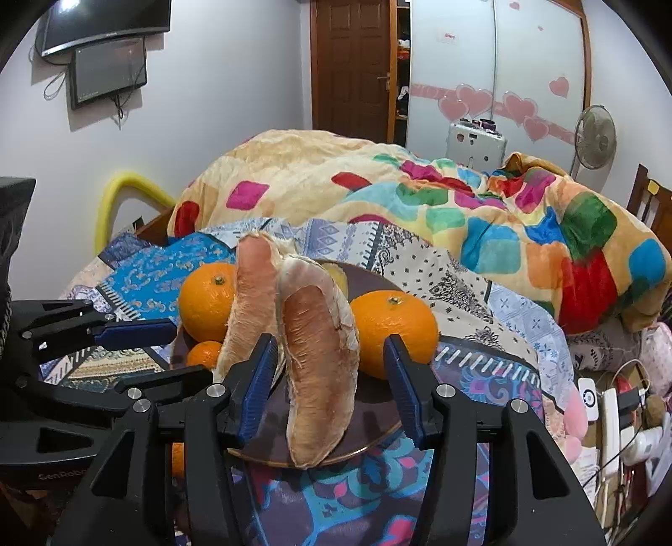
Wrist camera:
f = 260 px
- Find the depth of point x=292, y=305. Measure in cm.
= 10.1
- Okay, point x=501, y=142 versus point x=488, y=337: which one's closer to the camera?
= point x=488, y=337
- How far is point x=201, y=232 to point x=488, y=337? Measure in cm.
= 47.0
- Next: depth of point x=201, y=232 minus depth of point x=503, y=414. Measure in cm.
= 37.6
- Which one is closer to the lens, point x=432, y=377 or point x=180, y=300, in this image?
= point x=432, y=377
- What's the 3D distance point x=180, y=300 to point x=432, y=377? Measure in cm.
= 17.3
